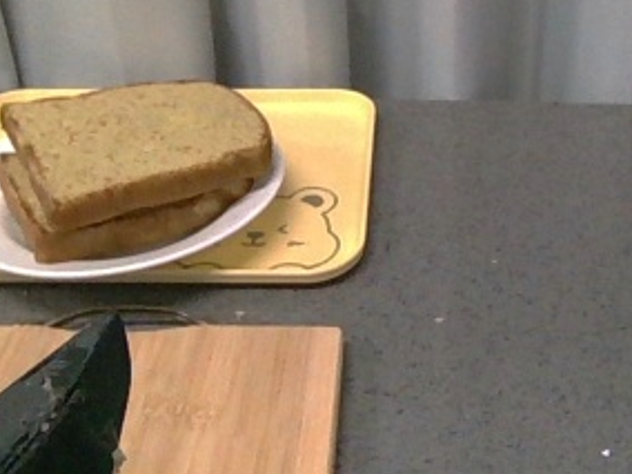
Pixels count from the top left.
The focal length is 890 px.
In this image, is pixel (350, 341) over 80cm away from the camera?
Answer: no
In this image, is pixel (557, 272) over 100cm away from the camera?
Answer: no
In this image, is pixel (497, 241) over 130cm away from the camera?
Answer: no
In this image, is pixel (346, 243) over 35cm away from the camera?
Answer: yes
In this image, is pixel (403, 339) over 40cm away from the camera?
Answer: yes
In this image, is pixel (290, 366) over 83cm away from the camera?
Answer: no
